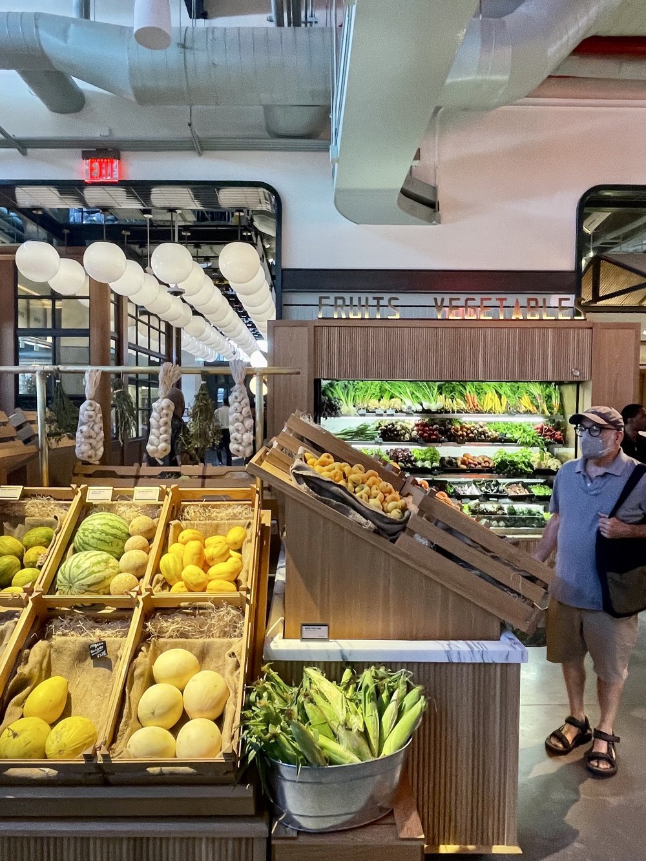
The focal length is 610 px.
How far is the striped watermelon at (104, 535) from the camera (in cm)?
264.3
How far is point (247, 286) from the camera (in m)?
5.04
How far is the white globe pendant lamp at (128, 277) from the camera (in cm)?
487.9
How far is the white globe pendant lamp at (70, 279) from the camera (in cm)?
439.5
